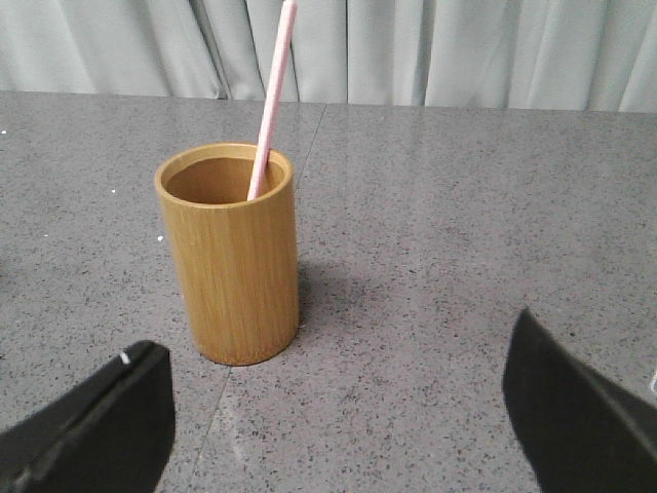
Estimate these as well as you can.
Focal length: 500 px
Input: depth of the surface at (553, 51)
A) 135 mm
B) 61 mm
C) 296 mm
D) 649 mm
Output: D) 649 mm
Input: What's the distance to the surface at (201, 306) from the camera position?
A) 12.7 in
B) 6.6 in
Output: A) 12.7 in
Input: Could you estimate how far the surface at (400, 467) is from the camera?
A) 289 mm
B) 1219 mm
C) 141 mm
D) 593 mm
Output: A) 289 mm
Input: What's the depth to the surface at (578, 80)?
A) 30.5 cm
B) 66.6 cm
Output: B) 66.6 cm
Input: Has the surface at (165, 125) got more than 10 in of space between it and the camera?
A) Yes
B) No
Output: A) Yes
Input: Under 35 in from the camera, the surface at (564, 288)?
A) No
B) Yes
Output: B) Yes
